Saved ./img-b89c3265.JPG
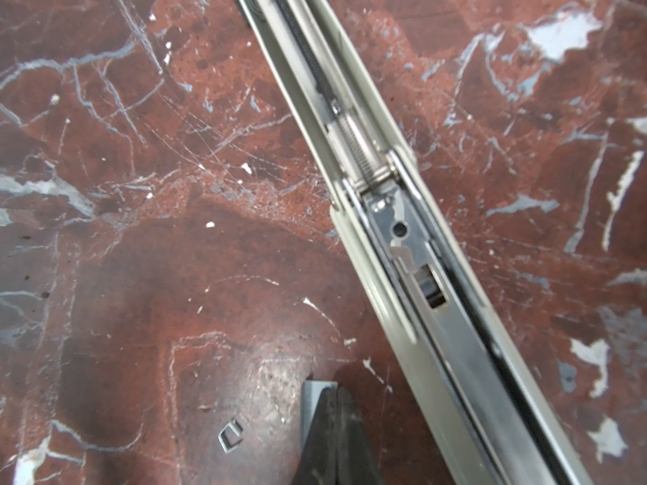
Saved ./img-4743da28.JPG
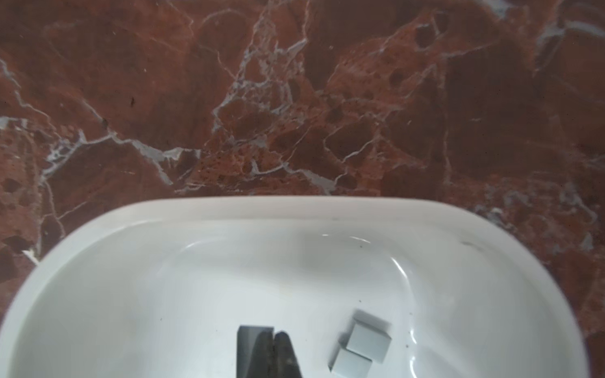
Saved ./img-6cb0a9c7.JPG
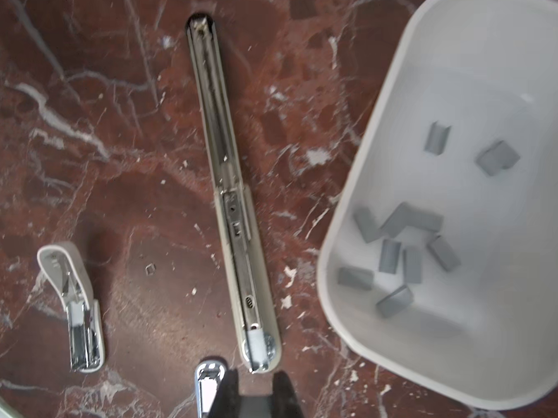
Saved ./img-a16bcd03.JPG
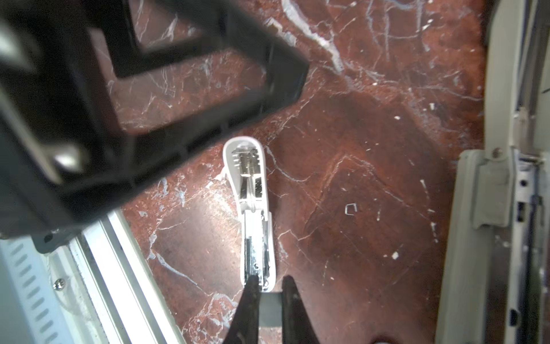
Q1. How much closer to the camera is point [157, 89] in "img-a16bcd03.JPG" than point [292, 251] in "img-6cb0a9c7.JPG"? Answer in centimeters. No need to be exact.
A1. 6 centimeters.

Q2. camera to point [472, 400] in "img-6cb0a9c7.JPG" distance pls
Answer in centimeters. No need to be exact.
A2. Approx. 18 centimeters.

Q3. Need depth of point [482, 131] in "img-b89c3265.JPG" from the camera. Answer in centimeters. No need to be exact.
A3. Approx. 9 centimeters.

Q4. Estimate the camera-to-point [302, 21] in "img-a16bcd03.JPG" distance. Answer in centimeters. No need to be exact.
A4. Approx. 17 centimeters.

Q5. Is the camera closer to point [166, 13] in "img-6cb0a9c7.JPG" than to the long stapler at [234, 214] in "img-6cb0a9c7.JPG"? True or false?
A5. False.

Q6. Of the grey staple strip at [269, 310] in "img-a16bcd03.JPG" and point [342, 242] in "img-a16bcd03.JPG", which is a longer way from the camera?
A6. Point [342, 242] in "img-a16bcd03.JPG".

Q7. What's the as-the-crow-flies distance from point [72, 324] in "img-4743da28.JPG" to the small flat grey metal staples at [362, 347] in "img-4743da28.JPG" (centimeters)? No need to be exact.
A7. Approx. 12 centimeters.

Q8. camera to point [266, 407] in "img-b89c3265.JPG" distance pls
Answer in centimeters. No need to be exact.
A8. Approx. 10 centimeters.

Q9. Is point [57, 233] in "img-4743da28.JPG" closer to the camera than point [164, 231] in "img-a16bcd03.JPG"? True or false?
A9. True.

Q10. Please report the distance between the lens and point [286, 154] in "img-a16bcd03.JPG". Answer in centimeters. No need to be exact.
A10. Approx. 16 centimeters.

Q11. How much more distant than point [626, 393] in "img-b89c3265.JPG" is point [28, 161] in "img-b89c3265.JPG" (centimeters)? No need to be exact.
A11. Approx. 5 centimeters.

